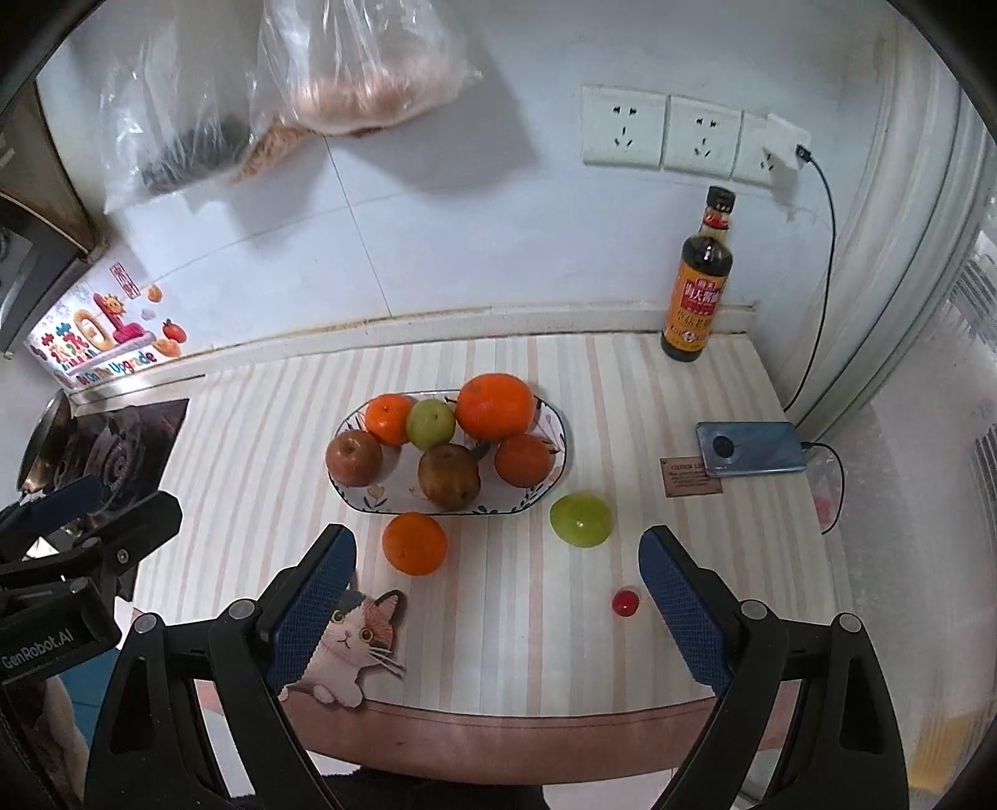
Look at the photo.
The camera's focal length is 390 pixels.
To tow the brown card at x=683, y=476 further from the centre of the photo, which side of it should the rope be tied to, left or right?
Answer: Right.
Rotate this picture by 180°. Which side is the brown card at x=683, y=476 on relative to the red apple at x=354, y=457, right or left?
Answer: Left.
